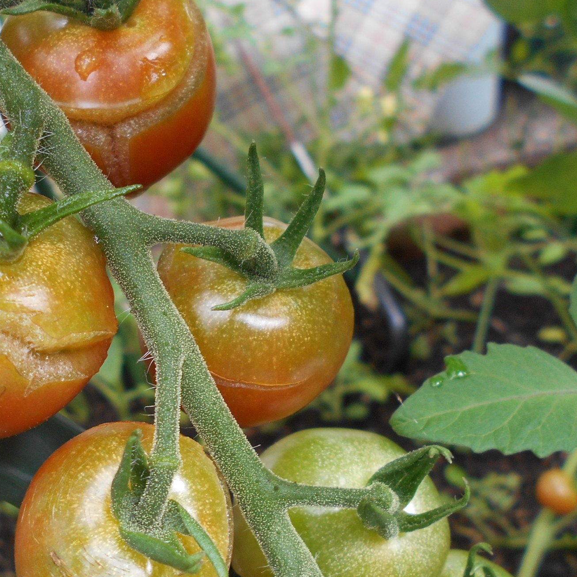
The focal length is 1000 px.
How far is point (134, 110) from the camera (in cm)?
12.4
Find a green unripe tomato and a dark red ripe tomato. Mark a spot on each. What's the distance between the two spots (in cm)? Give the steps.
Green unripe tomato: at (343, 531), depth ≈ 13.1 cm
Dark red ripe tomato: at (127, 79), depth ≈ 12.3 cm
Gap across the image ≈ 6.4 cm
Depth gap = 13.1 - 12.3 = 0.8 cm
Distance = √(gap across the image² + depth gap²) = √(6.4² + 0.8²) = 6.4 cm
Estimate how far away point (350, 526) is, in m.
0.131
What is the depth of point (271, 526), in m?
0.115
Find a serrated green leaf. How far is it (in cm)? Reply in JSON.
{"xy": [506, 405], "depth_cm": 14.4}
